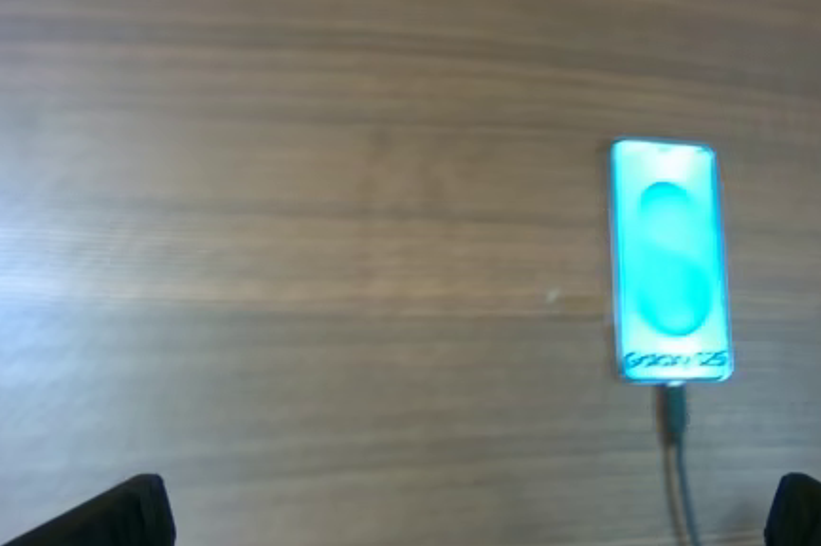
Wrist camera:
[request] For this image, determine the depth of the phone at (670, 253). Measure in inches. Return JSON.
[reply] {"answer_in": 14.5}
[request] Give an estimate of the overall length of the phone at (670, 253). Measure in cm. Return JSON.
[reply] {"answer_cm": 14.7}
